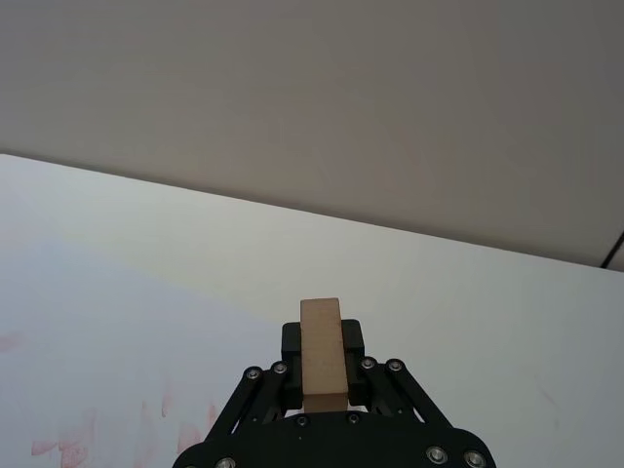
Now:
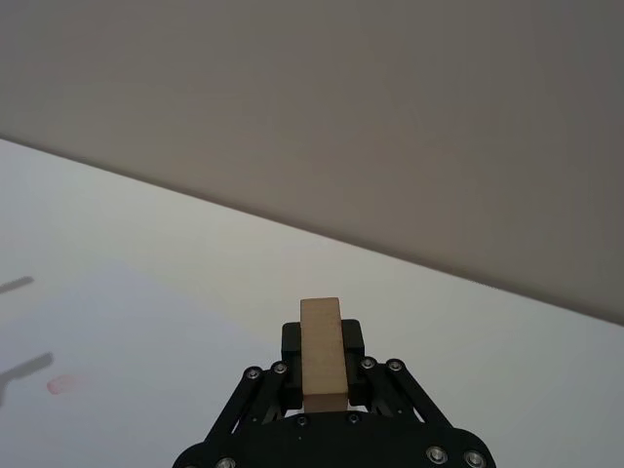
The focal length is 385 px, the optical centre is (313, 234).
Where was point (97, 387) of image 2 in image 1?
[35, 351]
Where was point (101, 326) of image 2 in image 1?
[36, 298]
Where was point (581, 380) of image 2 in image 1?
[481, 300]
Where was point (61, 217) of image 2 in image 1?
out of view
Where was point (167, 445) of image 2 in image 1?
[106, 391]
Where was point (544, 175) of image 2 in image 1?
[437, 124]
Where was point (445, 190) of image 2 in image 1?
[356, 148]
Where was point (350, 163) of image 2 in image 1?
[270, 131]
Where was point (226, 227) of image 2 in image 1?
[158, 202]
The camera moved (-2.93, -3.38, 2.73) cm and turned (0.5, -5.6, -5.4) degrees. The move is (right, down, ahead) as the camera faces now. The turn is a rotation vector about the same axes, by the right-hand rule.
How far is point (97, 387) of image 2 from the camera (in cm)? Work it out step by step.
Same point in image 1: (35, 351)
Lens distortion: small
Without the rotation = (35, 351) rotated by (-0.5, 5.6, 5.4) degrees = (79, 324)
Disparity in y = 324 − 387 = -63 px
Pixels from centre = 324 − 234 = 90 px
Depth = (focal length × move down − pixels from centre × move ahead) / disparity = (385 × (-3.38) − 90 × 2.73) / (-63) = (-1301.3 − 245.7) / (-63) = -1547 / (-63) = 24.6 cm
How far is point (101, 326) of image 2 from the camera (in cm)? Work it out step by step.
Same point in image 1: (36, 298)
Lens distortion: small
Without the rotation = (36, 298) rotated by (-0.5, 5.6, 5.4) degrees = (85, 274)
Disparity in y = 274 − 326 = -52 px
Pixels from centre = 274 − 234 = 40 px
Depth = (focal length × move down − pixels from centre × move ahead) / disparity = (385 × (-3.38) − 40 × 2.73) / (-52) = (-1301.3 − 109.2) / (-52) = -1410.5 / (-52) = 27.1 cm
